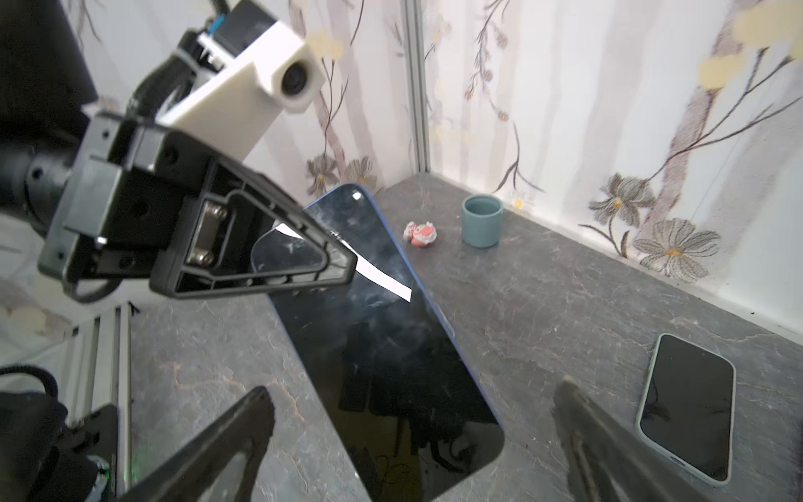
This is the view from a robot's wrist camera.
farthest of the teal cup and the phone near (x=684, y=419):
the teal cup
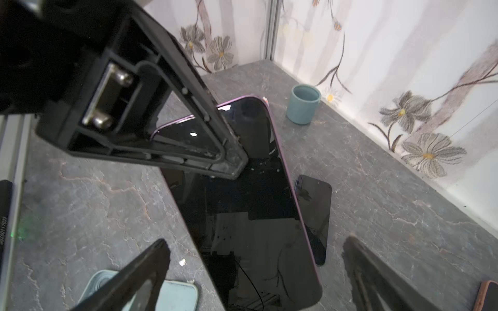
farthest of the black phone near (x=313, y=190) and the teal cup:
the teal cup
